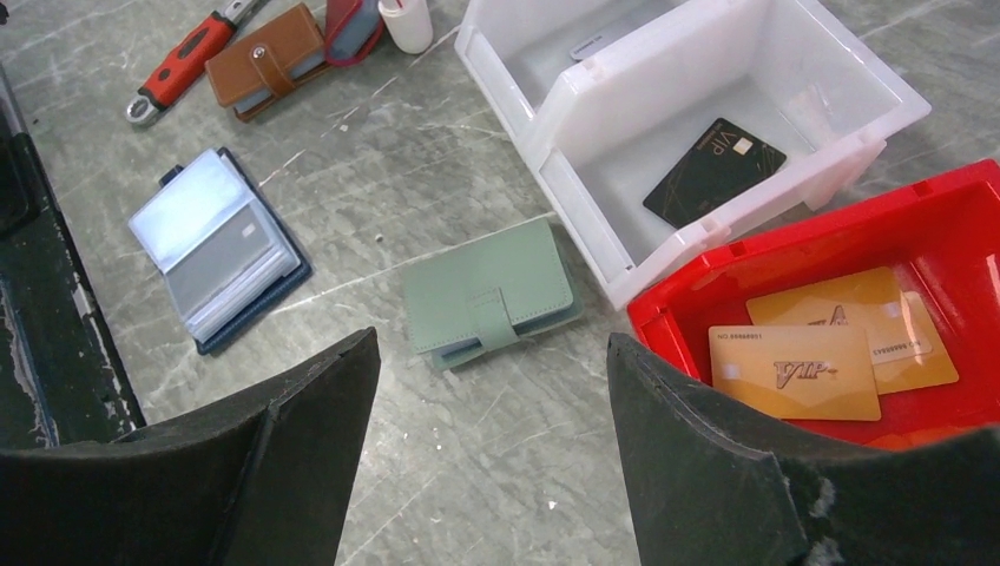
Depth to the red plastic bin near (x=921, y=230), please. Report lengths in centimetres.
27.7 centimetres.

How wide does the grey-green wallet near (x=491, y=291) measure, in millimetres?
106 millimetres.

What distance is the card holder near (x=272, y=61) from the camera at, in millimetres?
432 millimetres.

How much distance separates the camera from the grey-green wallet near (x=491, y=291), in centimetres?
32.1 centimetres.

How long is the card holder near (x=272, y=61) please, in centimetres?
10.4 centimetres.

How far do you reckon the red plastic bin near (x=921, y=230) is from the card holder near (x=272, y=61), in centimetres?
48.1 centimetres.

